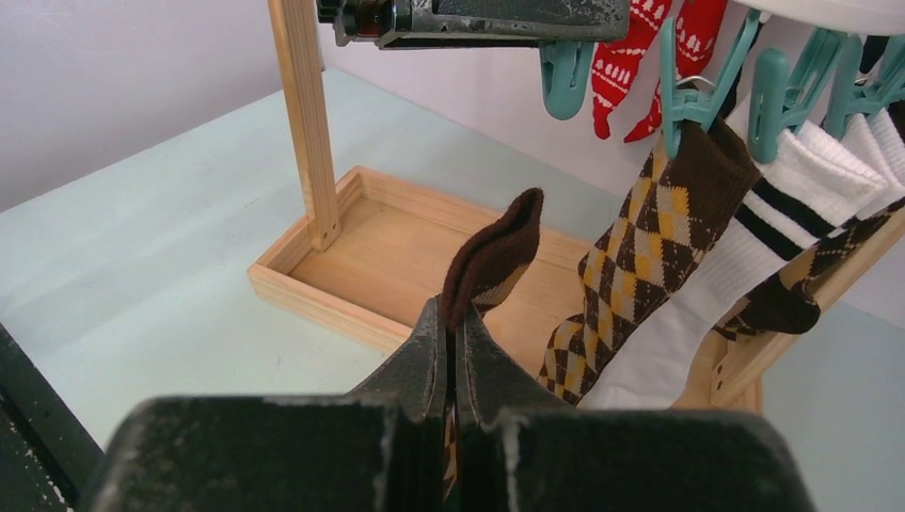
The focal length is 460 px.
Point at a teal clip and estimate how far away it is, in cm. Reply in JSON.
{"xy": [567, 56], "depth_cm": 16.4}
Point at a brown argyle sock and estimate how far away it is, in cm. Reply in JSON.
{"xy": [494, 256], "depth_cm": 13.4}
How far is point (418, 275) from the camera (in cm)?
60.6
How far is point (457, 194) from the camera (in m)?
0.730
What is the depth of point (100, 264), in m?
0.595
